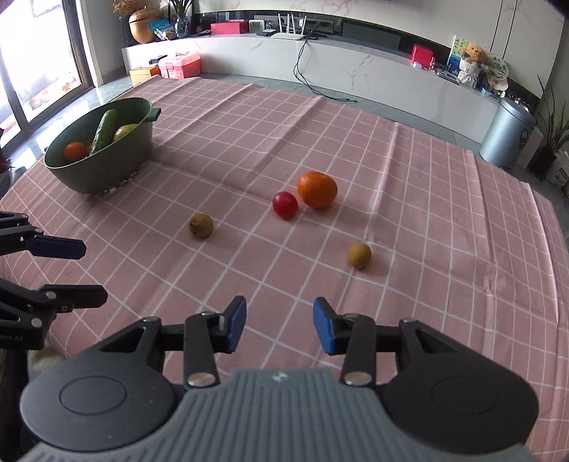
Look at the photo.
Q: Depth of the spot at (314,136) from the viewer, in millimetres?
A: 420mm
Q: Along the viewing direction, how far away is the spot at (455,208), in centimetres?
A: 33.4cm
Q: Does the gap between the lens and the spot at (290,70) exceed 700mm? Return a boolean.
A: true
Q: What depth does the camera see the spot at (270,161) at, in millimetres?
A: 373mm
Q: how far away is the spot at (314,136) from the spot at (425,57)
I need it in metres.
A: 1.446m
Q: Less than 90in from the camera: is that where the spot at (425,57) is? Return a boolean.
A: true
